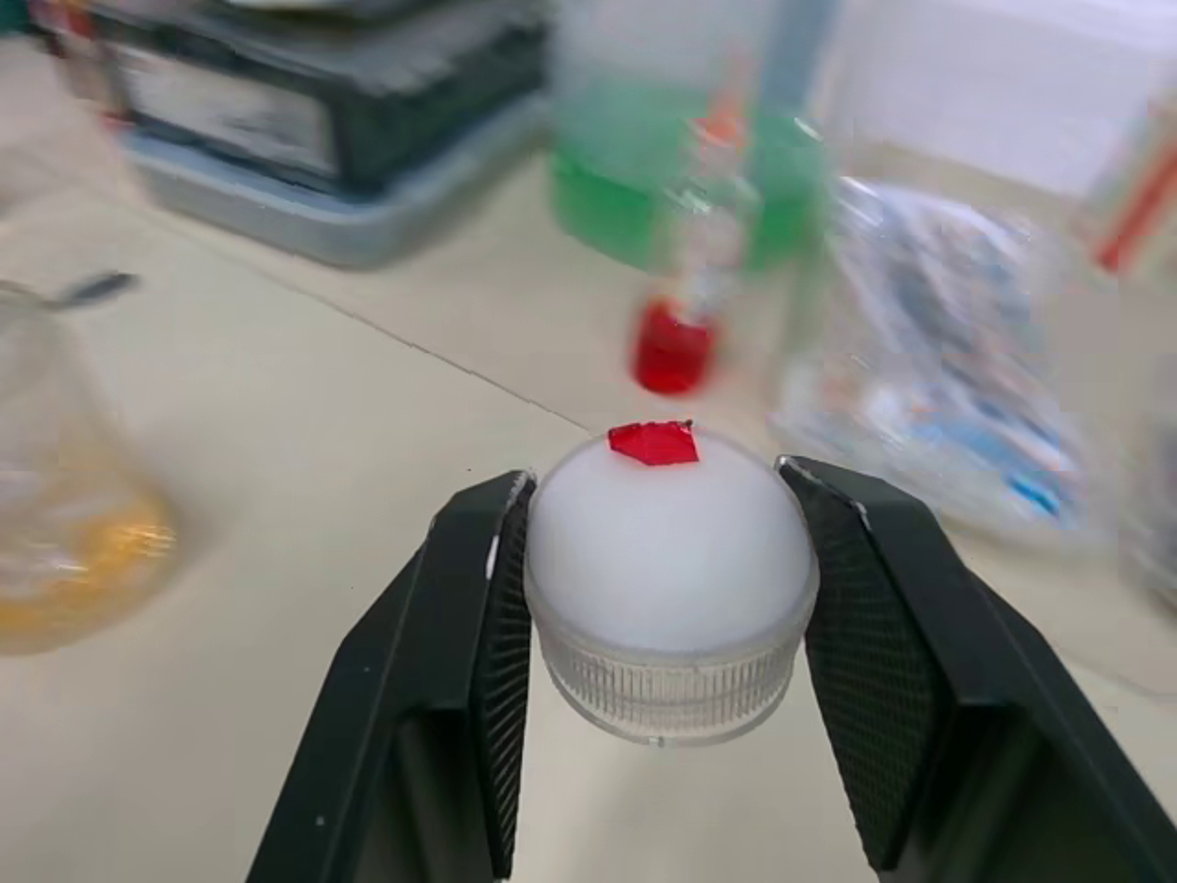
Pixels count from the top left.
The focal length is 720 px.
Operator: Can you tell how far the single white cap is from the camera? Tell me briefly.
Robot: About 0.078 m from the camera.
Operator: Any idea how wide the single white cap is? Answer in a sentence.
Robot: I'd estimate 0.034 m.
